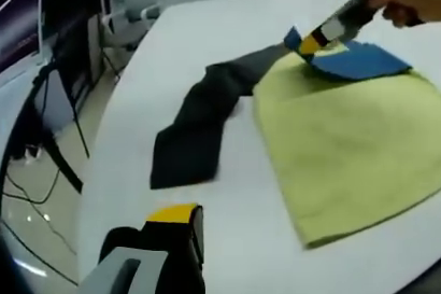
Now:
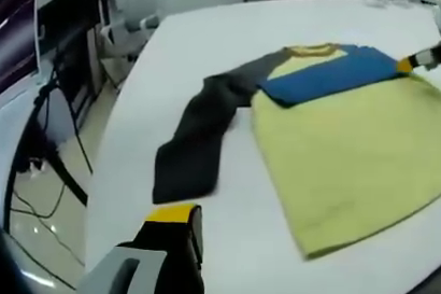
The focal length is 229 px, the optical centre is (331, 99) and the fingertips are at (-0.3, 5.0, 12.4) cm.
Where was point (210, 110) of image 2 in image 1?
[212, 98]
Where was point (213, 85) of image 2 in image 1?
[215, 73]
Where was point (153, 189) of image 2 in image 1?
[151, 174]
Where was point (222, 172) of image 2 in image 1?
[222, 159]
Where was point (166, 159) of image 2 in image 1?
[165, 145]
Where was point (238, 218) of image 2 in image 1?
[238, 205]
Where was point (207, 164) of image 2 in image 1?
[208, 152]
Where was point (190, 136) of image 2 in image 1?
[191, 122]
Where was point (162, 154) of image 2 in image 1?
[162, 139]
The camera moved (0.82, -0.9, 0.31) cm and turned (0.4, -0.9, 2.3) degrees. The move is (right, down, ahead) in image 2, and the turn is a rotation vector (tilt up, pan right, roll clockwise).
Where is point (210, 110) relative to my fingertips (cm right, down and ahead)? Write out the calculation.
Match in image 1: (212, 98)
Lens distortion: too large to triangulate
Estimated depth ≈ 29.7 cm
Right of the camera ≈ -17.5 cm
Down from the camera ≈ 1.5 cm
Offset = (right, down, depth) - fingertips = (-17.5, 1.5, 29.7) - (-0.3, 5.0, 12.4) = (-17.2, -3.5, 17.3) cm
If I closed now, would that point be between the fingertips? no
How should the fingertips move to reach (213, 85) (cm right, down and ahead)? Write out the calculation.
Match in image 1: (215, 73)
Lens distortion: too large to triangulate
Estimated depth ≈ 31.1 cm
Right of the camera ≈ -17.7 cm
Down from the camera ≈ -2.1 cm
Offset = (right, down, depth) - fingertips = (-17.7, -2.1, 31.1) - (-0.3, 5.0, 12.4) = (-17.4, -7.1, 18.7) cm
If I closed now, would that point be between the fingertips? no
